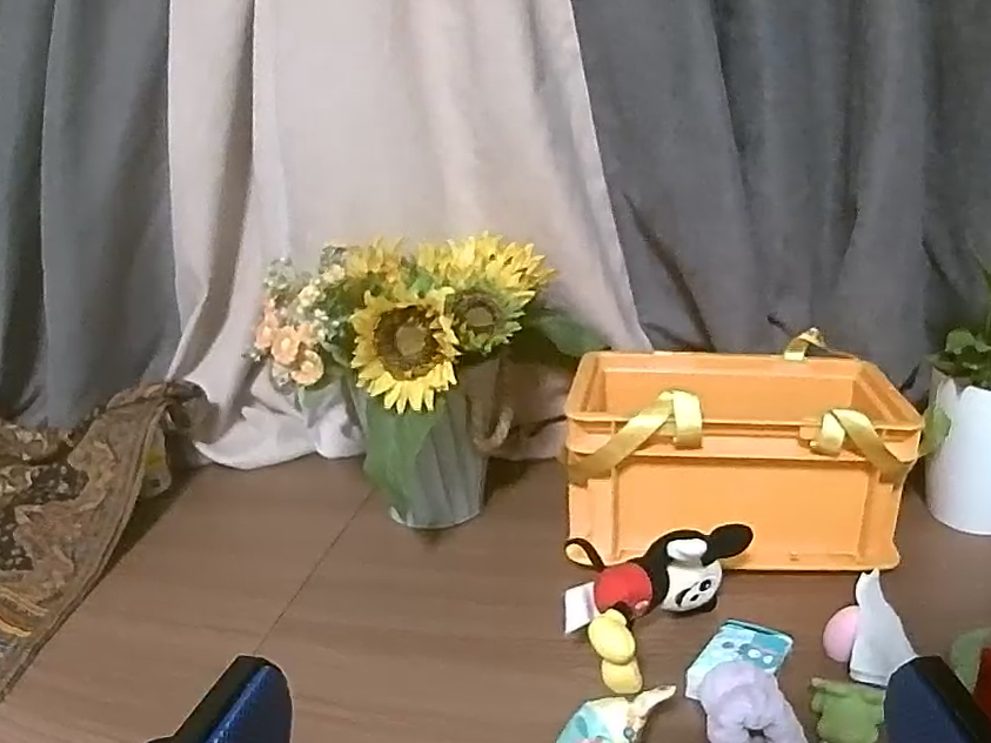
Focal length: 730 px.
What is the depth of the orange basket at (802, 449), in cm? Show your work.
True size ~ 27.6 cm
Opposite edges: (566, 448), (916, 453)
Size in the image = sqrt((916 - 566)**2 + (453 - 448)**2) = 350 px
Distance from the camera = focal length * true size / size in the image = 730 * 27.6 / 350 = 57.6 cm
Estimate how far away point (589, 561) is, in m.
0.598
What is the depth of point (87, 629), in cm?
50.0
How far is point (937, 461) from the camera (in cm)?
63.9
